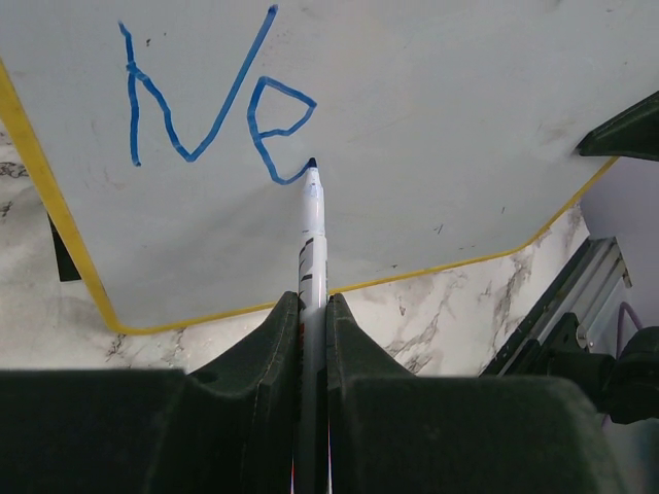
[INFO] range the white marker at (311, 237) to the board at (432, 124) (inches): 2.7
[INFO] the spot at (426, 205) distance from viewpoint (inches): 8.2
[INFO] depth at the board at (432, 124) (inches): 6.2
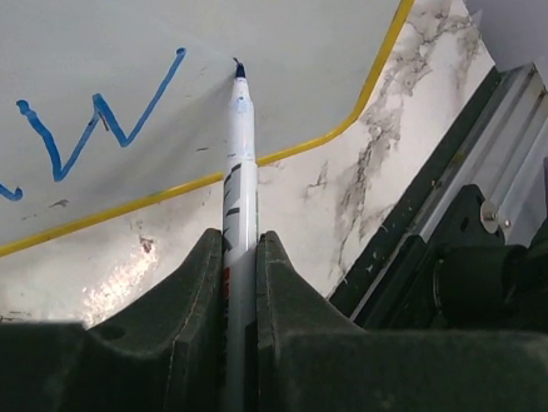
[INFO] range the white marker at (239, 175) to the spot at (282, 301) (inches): 2.1
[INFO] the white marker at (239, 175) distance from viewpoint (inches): 5.4
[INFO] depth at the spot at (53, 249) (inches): 8.7
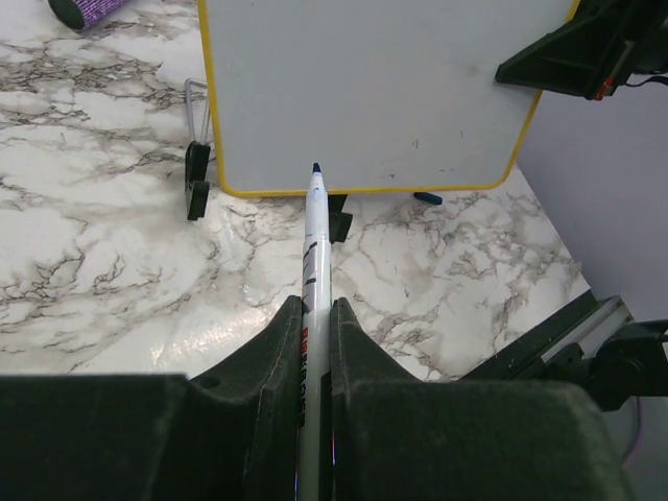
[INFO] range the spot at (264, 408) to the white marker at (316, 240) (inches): 3.2
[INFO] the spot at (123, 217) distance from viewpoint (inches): 13.0
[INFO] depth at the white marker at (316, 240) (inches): 5.5
